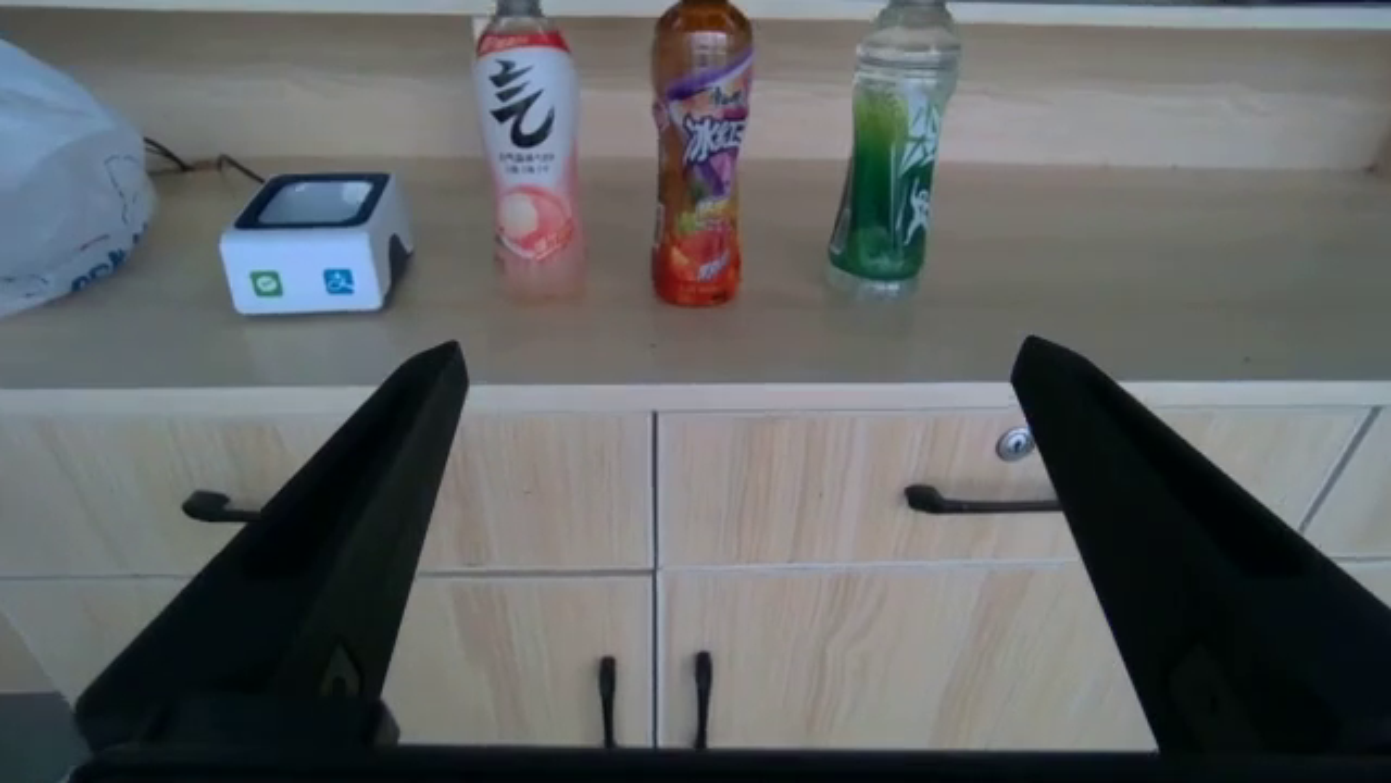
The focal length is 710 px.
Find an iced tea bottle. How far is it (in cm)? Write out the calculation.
Location: (700, 159)
Edges: (659, 154), (740, 154)
Size in pixels = 740 - 659 = 81 px
True size ≈ 5.1 cm
Distance from the camera = focal length × true size / size in pixels = 710 × 5.1 / 81 = 44.7 cm
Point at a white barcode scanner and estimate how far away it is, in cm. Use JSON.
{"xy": [320, 240], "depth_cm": 43.5}
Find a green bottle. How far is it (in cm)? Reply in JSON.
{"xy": [892, 148], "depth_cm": 44.5}
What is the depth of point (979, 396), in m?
0.397
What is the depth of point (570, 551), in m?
0.459
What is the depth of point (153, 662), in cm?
6.5
